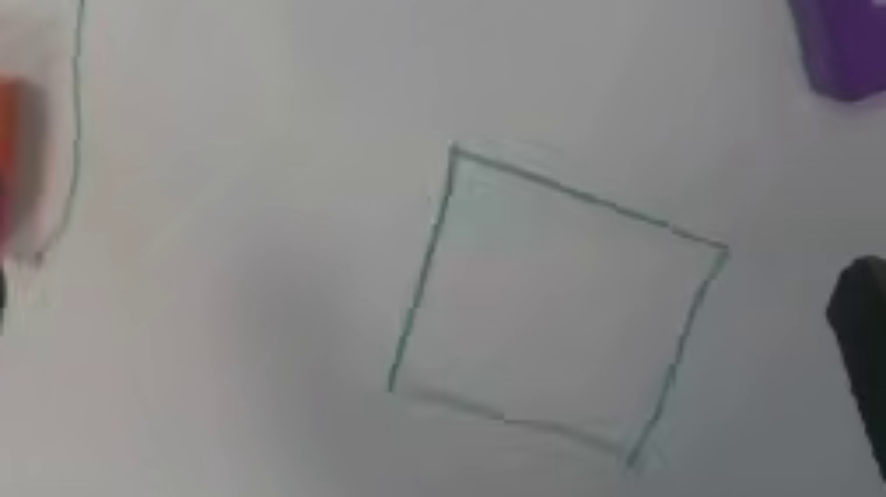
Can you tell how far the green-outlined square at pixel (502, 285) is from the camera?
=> In camera coordinates, the green-outlined square at pixel (502, 285) has a depth of 20.1 cm.
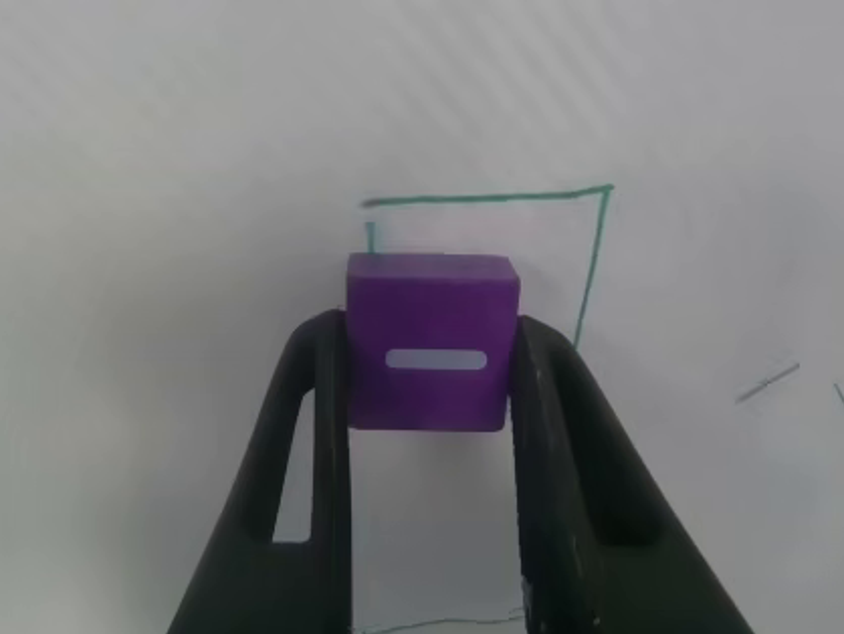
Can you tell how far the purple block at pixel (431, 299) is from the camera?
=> In camera coordinates, the purple block at pixel (431, 299) has a depth of 11.5 cm.
